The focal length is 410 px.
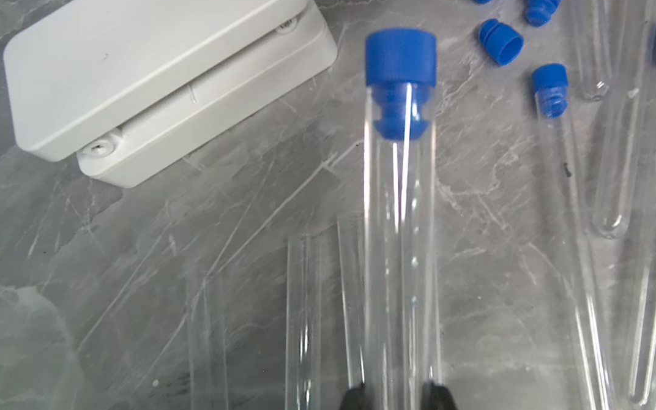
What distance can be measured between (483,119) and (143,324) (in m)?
0.190

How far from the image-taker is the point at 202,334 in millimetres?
214

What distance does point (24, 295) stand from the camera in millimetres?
257

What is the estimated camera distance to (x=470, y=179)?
183 mm

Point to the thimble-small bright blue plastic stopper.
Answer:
(400, 57)

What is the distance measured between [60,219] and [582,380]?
274 mm

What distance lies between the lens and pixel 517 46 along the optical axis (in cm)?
18.4

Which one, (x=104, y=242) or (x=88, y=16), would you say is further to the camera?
(x=104, y=242)

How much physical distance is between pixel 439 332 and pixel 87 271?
0.186 m

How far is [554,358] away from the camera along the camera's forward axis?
6.13 inches

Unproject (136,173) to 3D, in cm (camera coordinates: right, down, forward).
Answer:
(-9.7, -1.7, 24.0)

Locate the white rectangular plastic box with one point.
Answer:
(156,40)

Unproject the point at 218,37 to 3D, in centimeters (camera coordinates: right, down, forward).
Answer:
(-4.5, -6.8, 18.5)

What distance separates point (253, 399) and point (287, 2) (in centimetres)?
16.5

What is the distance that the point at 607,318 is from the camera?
0.151m

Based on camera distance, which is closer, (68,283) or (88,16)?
(88,16)

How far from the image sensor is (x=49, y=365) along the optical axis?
0.240 meters

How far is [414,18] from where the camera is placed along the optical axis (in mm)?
214

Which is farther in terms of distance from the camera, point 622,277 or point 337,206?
point 337,206
